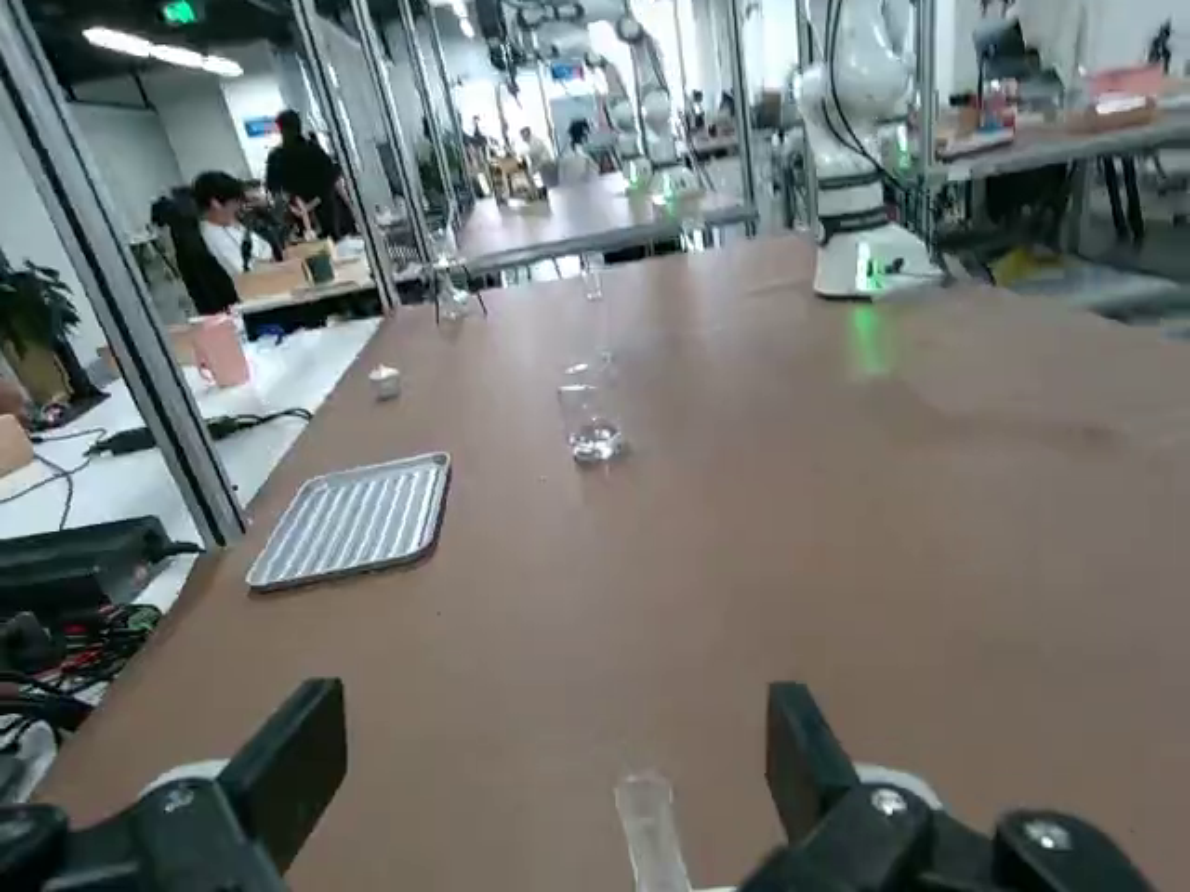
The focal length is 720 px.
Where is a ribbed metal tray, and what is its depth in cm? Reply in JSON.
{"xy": [361, 519], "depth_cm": 83.0}
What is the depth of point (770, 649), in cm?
52.9
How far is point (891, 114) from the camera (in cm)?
112.9
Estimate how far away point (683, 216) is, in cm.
259.4
